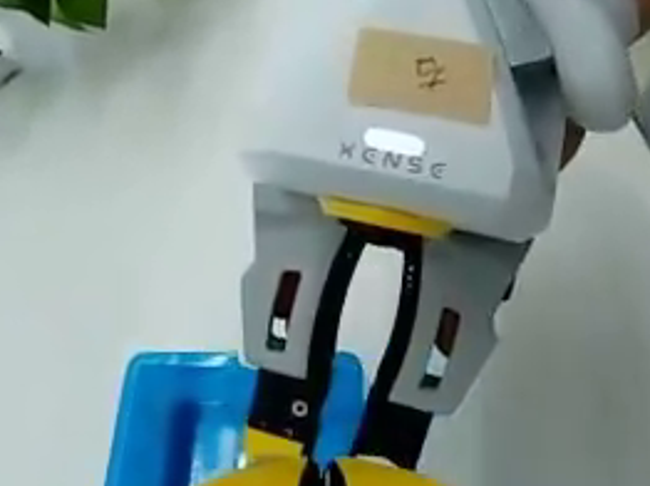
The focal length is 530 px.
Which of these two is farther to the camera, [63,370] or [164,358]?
[63,370]

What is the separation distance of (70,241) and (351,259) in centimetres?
31.2

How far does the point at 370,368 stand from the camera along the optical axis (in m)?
0.297

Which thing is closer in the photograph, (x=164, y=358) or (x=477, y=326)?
(x=477, y=326)

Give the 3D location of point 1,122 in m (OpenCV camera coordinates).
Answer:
(-0.388, -0.141, 0.529)

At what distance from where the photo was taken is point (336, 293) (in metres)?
0.164

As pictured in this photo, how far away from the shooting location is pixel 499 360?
0.946 feet

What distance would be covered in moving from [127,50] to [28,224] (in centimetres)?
28.0

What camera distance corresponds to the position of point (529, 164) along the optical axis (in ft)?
0.286

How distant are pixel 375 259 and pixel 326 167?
258 millimetres

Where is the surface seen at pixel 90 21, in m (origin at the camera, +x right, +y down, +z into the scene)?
(-0.250, -0.235, 0.483)

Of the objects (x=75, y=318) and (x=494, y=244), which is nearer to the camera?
(x=494, y=244)

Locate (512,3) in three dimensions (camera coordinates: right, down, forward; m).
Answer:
(0.036, -0.046, 0.088)

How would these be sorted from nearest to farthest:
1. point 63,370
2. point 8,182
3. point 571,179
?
point 63,370, point 571,179, point 8,182

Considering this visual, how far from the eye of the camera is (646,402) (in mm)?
254

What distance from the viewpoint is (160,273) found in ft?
1.174

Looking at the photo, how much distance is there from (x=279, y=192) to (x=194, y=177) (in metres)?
0.281

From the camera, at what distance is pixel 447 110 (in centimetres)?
8.5

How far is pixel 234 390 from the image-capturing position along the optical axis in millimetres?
276

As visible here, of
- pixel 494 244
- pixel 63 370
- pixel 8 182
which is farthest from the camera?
pixel 8 182

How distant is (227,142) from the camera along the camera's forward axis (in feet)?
1.443

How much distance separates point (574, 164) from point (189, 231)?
11.88 inches

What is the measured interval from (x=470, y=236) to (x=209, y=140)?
34.1 centimetres
